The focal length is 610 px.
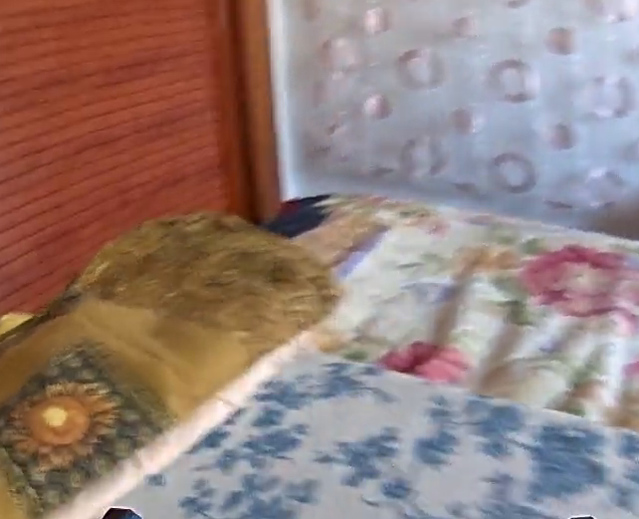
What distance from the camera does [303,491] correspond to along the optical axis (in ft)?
1.00

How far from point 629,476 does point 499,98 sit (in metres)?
1.80

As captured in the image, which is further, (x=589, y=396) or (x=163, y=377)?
(x=589, y=396)

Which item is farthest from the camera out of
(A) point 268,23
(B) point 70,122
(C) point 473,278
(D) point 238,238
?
(A) point 268,23

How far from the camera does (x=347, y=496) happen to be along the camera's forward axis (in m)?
0.30

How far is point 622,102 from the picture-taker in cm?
171.7

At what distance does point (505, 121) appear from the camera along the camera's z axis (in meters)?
1.94

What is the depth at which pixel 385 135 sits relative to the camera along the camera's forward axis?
217.3 centimetres

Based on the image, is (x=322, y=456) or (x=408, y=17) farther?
(x=408, y=17)

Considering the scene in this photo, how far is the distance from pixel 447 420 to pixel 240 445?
12.4 cm

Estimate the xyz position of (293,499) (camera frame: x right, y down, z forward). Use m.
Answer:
(-0.015, 0.123, 0.300)

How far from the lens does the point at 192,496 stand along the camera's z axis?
30.6 centimetres

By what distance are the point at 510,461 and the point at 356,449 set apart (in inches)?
3.42

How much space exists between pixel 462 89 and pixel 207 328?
1789 millimetres

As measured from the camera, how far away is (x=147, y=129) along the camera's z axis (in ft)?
3.62

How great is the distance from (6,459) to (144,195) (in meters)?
0.90

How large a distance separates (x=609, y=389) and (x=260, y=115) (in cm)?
94.2

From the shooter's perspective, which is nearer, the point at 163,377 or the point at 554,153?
the point at 163,377

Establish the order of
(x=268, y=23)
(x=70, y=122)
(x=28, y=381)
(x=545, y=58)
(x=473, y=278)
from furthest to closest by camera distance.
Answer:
(x=268, y=23) > (x=545, y=58) > (x=473, y=278) > (x=70, y=122) > (x=28, y=381)

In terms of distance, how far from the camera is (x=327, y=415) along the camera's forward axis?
0.36 metres

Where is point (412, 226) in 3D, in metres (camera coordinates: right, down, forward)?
(0.202, -0.074, 1.331)

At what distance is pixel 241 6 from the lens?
4.075ft

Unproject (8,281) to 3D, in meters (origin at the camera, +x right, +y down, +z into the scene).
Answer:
(-0.484, 0.020, 0.867)
